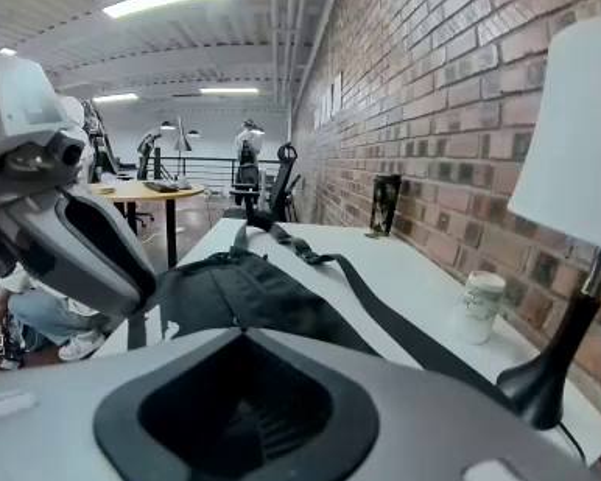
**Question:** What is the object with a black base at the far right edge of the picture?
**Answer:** A table lamp

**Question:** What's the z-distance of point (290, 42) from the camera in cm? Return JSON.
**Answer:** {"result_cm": 245.9}

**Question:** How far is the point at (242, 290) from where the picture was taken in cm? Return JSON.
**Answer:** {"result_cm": 29.2}

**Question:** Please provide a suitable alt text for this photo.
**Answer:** A robot's-eye view of a white table with a black strapped item on it, set alongside a brick wall in a large indoor space.

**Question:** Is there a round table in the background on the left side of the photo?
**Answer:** Yes, there is a round table in the background on the left.

